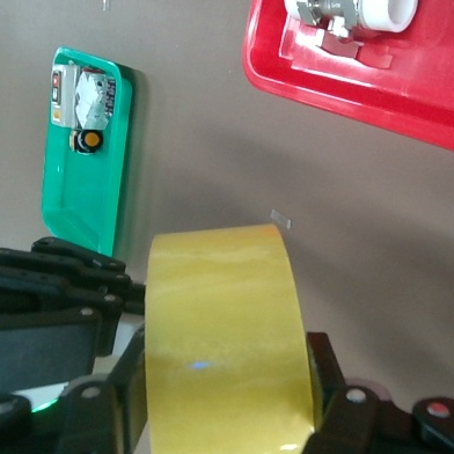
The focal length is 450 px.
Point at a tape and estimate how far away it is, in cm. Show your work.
Pixel: (228, 363)
Edges: (146, 352), (305, 344)
Span in the image = sqrt((305 - 146)**2 + (352 - 344)**2) = 159 px
True span ~ 4.7 cm
Depth = focal length * true span / span in the image = 450 * 4.7 / 159 = 13.3 cm
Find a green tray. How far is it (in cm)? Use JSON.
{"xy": [81, 190], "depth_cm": 77.0}
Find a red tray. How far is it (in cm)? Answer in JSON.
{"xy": [439, 82], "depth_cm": 31.8}
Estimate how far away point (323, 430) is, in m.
0.098
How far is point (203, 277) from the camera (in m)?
0.146
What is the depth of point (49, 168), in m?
0.818
